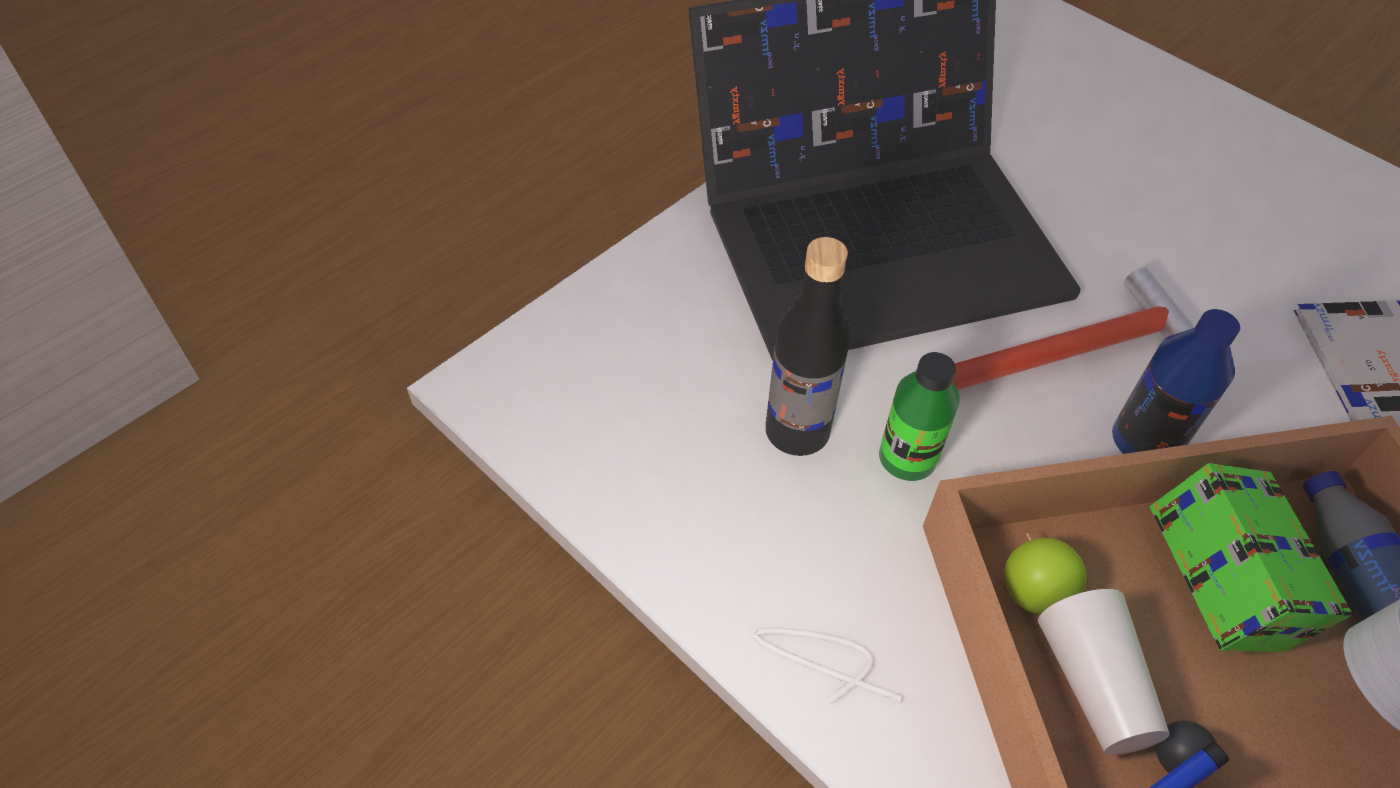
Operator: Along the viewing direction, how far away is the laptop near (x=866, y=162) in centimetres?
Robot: Around 115.2 cm.
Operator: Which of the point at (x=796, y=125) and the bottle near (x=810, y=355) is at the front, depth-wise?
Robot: The bottle near (x=810, y=355).
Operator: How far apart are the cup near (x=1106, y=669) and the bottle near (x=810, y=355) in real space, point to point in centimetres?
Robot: Around 31.9 cm.
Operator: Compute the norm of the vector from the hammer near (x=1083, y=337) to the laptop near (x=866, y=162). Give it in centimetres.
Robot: Around 30.4 cm.
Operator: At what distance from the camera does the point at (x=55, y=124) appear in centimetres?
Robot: Around 228.6 cm.
